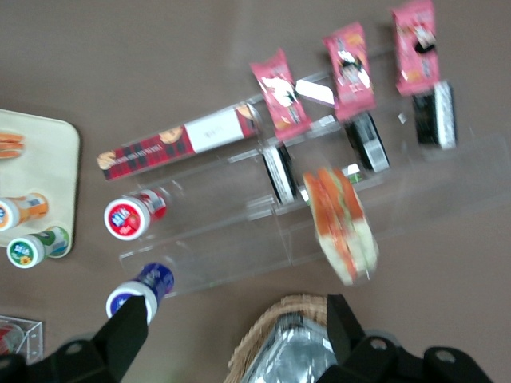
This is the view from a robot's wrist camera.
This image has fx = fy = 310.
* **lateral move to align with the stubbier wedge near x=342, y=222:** right by 9.0 cm
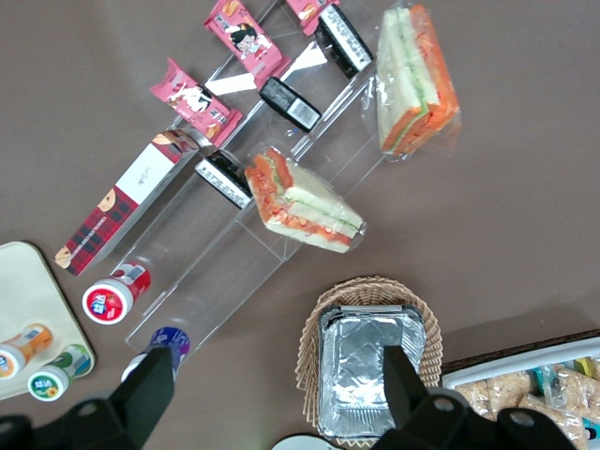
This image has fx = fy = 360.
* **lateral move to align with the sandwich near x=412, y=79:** right by 10.6 cm
